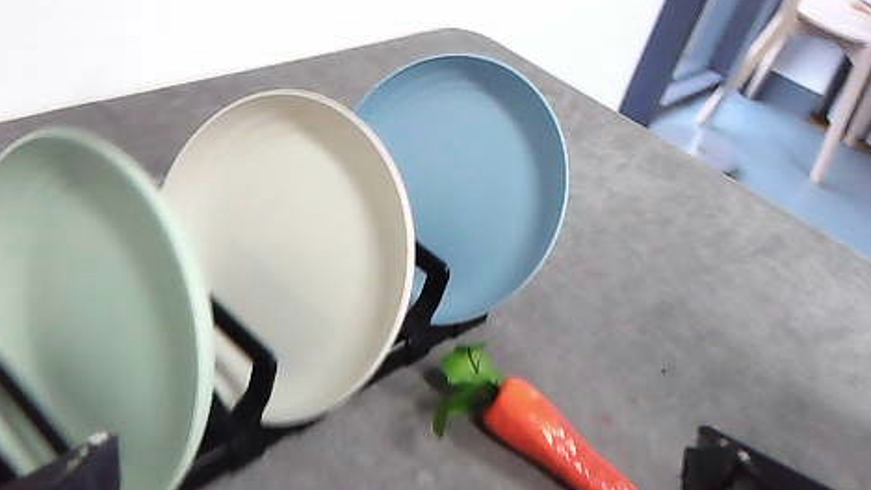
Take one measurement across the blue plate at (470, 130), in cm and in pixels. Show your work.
Physical span ≈ 18.5 cm
Edges: (437, 58), (519, 287)
Span in the image = √((519 − 437)² + (287 − 58)²) = 243 px
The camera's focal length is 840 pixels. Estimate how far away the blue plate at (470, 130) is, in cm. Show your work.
Distance = focal length × physical span ÷ span in the image = 840 × 18.5 ÷ 243 = 64.0 cm
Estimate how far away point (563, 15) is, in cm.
130.9
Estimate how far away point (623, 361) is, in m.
0.67
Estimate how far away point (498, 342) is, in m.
0.66
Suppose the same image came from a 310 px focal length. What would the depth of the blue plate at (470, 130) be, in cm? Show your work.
Distance = focal length × physical span ÷ span in the image = 310 × 18.5 ÷ 243 = 23.6 cm
